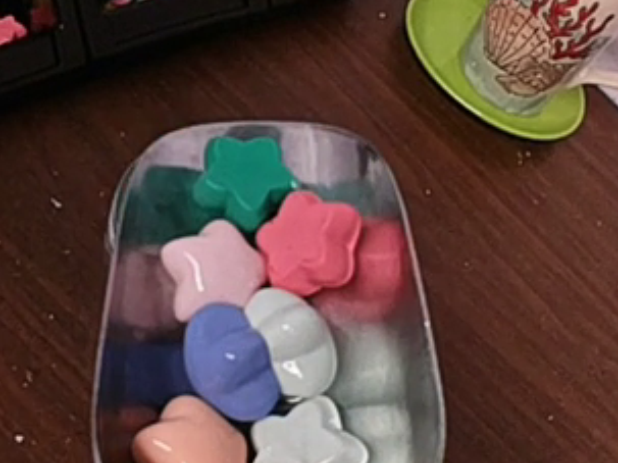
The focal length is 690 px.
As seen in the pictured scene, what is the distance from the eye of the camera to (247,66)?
16.26 inches

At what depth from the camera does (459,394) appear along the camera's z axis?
345 mm

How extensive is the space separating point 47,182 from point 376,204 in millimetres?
231

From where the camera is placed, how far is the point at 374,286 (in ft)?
0.448

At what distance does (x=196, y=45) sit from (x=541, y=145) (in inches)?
9.76

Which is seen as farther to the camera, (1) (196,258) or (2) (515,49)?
(2) (515,49)

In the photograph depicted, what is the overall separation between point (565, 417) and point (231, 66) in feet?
0.925

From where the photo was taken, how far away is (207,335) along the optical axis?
0.129 meters

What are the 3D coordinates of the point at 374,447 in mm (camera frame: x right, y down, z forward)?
(12, 39, 122)

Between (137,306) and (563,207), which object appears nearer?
(137,306)

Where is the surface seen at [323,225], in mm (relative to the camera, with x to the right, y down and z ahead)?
(3, -1, 141)

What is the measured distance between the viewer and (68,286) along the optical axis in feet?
0.993

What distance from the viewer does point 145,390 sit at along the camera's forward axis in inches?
4.62

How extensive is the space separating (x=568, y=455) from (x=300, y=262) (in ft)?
0.918

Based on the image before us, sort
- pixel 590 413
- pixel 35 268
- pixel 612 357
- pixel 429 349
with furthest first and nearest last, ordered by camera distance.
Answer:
pixel 612 357 > pixel 590 413 > pixel 35 268 > pixel 429 349

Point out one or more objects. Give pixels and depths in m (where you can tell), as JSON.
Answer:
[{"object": "tabletop", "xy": [580, 433], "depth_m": 0.358}, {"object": "clear scoop", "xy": [111, 372]}]

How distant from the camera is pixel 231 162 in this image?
0.496 ft

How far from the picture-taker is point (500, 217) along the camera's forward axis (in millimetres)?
420
